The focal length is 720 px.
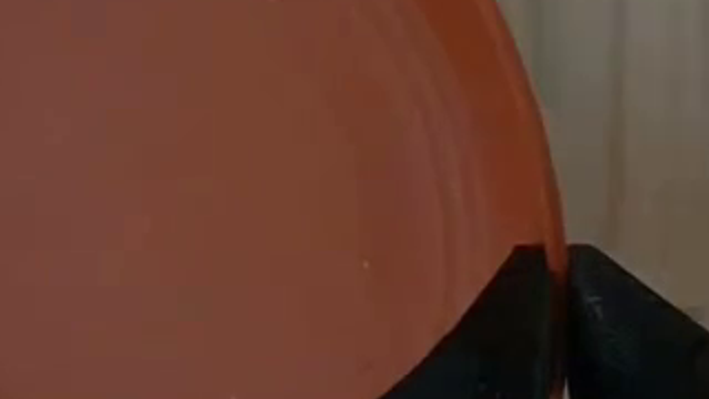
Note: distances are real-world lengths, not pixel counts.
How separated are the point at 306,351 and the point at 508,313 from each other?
2.73 inches

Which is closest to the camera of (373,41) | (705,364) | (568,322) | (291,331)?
(705,364)

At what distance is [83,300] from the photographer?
0.519 ft

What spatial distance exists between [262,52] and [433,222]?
0.042 meters

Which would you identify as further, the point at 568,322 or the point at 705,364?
the point at 568,322

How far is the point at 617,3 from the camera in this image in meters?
0.211

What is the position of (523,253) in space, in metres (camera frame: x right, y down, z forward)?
(0.024, 0.008, 0.100)

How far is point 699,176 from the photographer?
0.206 m

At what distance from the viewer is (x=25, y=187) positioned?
0.513 feet

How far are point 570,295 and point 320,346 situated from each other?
6.3cm

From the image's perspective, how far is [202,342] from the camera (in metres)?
0.151

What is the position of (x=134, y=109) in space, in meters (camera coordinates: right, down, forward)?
(-0.040, -0.017, 0.143)

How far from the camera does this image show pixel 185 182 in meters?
0.143

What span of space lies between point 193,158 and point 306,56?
0.099 feet

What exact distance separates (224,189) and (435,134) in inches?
1.67

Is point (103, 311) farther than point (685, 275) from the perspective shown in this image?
No

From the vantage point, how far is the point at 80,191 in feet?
0.499

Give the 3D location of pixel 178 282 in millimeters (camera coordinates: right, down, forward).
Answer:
(-33, 16, 149)

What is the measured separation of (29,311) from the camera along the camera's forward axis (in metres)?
0.163

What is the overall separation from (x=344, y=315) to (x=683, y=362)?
0.080 meters

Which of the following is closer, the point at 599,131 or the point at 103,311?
the point at 103,311

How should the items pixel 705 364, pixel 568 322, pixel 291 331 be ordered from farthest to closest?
1. pixel 291 331
2. pixel 568 322
3. pixel 705 364

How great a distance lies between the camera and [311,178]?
13.4 cm
